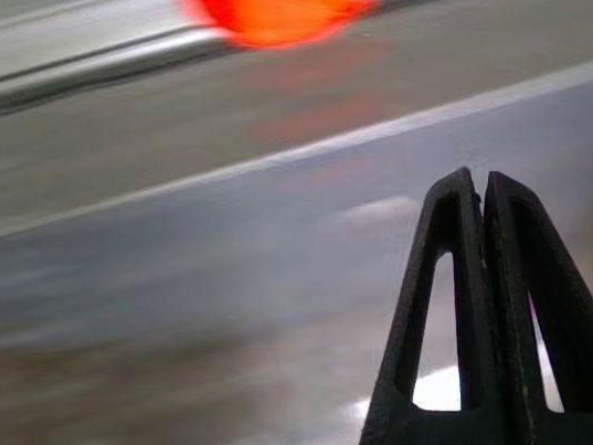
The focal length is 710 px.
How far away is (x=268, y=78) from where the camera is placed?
1.197 feet

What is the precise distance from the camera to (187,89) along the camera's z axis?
0.367m

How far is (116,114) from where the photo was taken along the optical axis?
370 mm

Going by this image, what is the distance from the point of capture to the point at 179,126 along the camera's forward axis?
0.364 m

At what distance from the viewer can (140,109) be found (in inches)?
14.53
